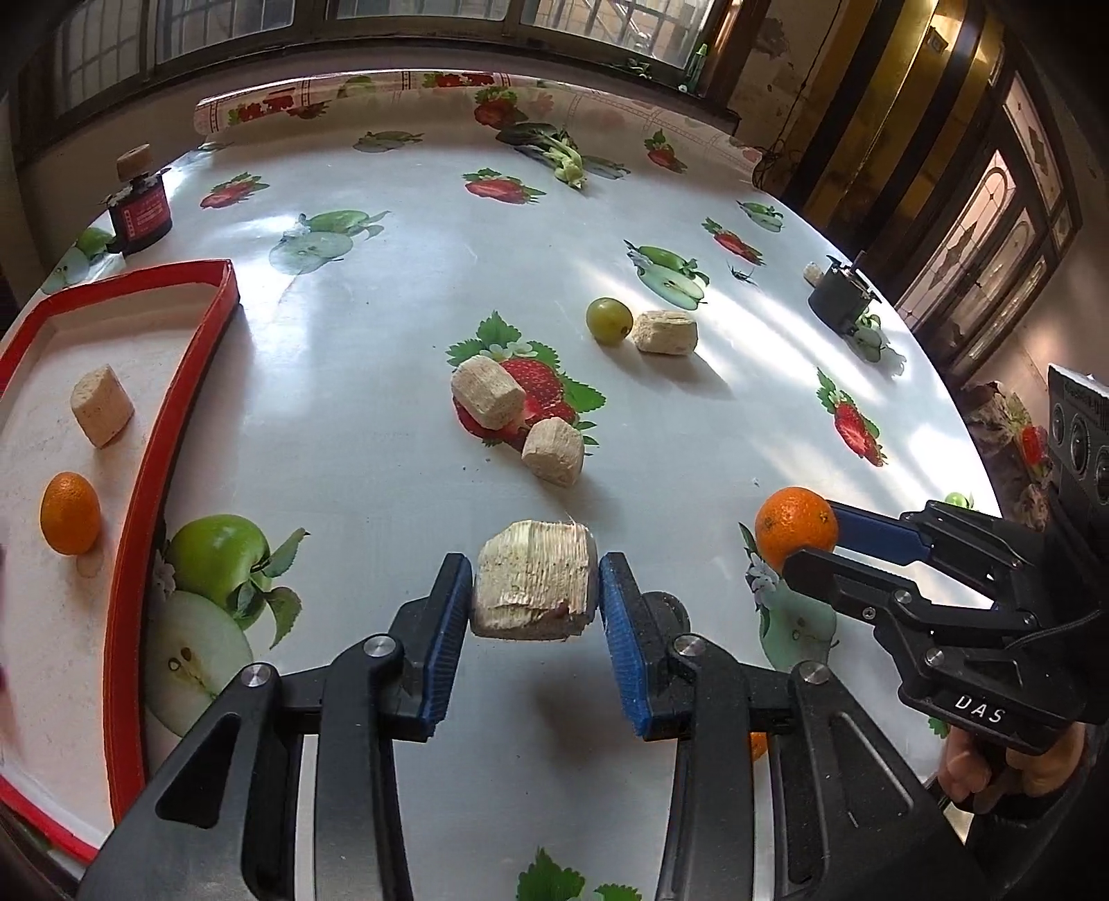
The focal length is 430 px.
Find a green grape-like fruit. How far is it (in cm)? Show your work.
Position in the image: (608, 319)
Edges: (590, 302), (626, 337)
Size in pixels = √((626 - 590)² + (337 - 302)²) = 50 px
True size ≈ 2.8 cm
Distance from the camera = focal length × true size / size in pixels = 430 × 2.8 / 50 = 24.1 cm
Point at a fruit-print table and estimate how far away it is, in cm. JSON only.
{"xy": [389, 389], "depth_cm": 19.1}
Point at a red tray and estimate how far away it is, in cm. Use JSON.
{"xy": [177, 430], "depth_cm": 13.9}
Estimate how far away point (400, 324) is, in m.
0.215
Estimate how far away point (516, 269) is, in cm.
26.5
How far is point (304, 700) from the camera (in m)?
0.065
